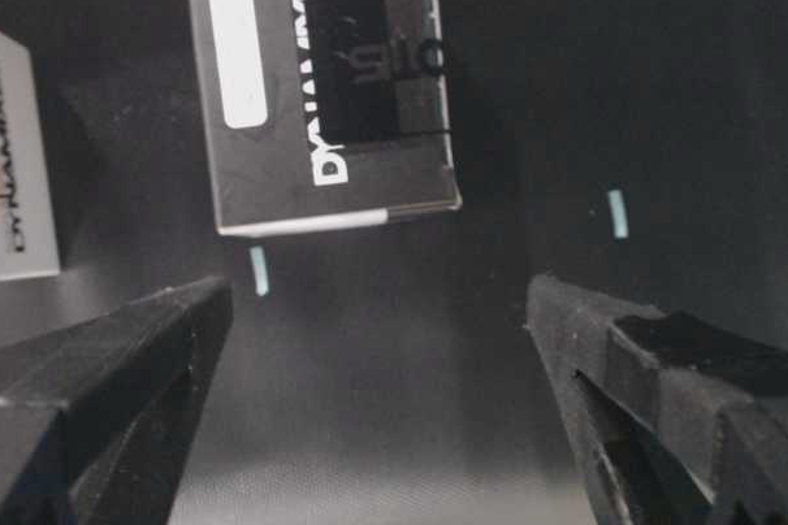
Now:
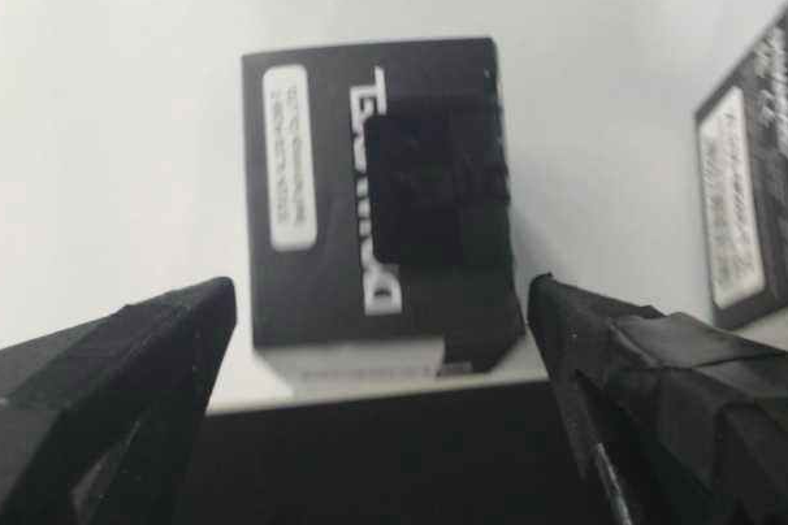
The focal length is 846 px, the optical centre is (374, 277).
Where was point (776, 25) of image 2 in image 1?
out of view
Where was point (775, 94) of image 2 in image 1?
out of view
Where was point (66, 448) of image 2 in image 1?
on the gripper
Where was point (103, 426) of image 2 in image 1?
on the gripper
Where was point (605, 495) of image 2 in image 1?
on the gripper
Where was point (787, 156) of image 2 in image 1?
out of view
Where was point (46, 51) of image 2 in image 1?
out of view
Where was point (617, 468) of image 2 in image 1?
on the gripper
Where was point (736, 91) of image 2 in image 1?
out of view
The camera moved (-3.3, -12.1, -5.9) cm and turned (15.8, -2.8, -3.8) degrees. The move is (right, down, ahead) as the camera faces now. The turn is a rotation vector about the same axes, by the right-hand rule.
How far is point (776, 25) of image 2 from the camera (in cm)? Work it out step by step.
Match in image 1: out of view, so can't triangulate
Depth by eye ≈ 16.1 cm
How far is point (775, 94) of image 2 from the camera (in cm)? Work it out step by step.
Match in image 1: out of view, so can't triangulate
Depth by eye ≈ 16.0 cm
